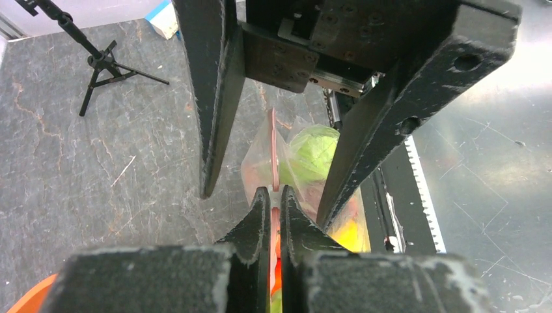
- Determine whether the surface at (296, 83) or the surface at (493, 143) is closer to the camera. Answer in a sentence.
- In the comparison between the surface at (296, 83) and the surface at (493, 143), the closer to the camera is the surface at (296, 83).
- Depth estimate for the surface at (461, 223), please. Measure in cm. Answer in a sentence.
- In camera coordinates, the surface at (461, 223) has a depth of 43.6 cm.
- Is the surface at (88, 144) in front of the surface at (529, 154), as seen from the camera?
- No
